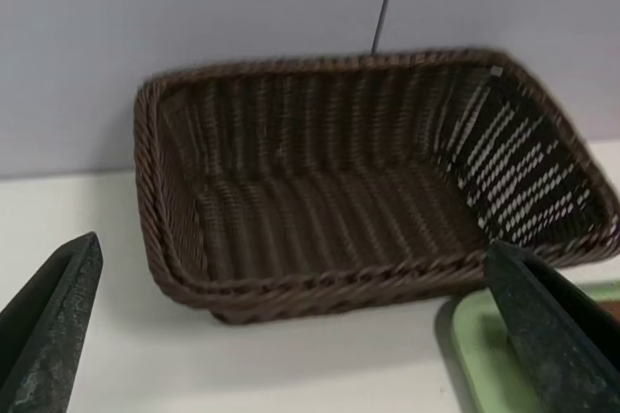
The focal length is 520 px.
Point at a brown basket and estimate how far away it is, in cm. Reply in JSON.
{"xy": [339, 171], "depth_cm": 45.1}
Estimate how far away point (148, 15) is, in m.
0.353
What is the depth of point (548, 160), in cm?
36.0
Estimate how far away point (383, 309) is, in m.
0.386
